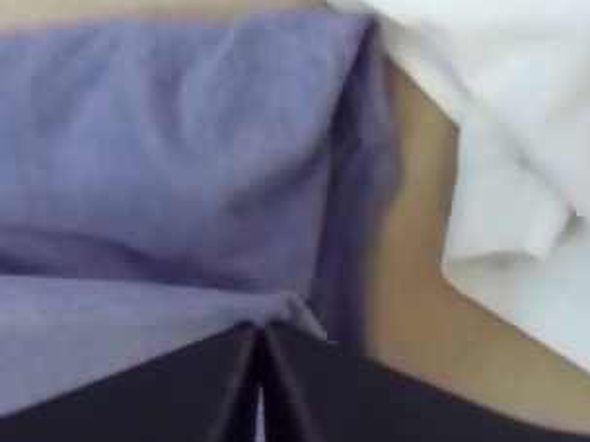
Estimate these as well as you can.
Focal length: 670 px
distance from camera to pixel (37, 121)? Approximately 19.4 cm.
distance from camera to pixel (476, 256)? Approximately 20.3 cm.
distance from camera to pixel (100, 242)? Approximately 19.7 cm.
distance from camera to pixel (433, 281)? Approximately 21.7 cm.
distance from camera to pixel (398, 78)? Approximately 21.3 cm.
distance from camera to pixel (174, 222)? Approximately 19.2 cm.
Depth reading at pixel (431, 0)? Approximately 17.5 cm.
